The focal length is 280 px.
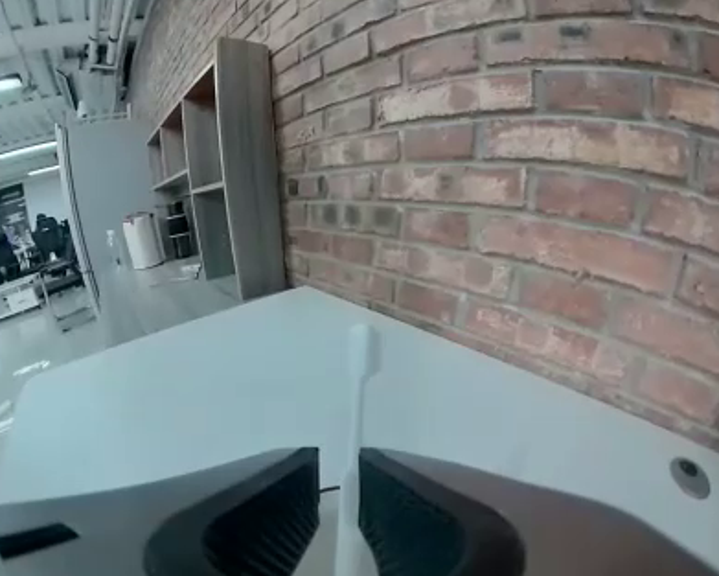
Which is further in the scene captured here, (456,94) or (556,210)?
(456,94)

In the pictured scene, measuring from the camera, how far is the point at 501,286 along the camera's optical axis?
0.35 m

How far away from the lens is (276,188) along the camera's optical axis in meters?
0.63

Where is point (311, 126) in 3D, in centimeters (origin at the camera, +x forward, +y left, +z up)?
(51.0, 8.8, 31.8)

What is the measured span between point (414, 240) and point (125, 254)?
3.805 feet

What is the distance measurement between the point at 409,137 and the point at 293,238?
14.28 inches

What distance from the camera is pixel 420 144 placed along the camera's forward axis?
0.38m

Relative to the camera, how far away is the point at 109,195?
44.38 inches

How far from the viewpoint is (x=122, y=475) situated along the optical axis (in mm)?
175

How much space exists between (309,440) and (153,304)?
1.969 feet

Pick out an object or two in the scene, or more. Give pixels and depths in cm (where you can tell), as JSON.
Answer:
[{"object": "small round grey grommet", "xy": [692, 477]}, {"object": "thin white plastic toothbrush", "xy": [359, 391], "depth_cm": 31.0}, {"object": "red-brown brick wall", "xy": [622, 124]}]

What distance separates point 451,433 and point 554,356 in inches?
6.93

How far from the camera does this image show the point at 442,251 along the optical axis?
1.300ft

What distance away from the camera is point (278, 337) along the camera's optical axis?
1.408 feet

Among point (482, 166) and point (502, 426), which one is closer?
point (502, 426)

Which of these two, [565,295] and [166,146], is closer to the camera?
[565,295]

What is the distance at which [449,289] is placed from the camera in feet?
1.32

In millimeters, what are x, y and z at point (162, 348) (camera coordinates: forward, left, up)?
(387, 323, -95)
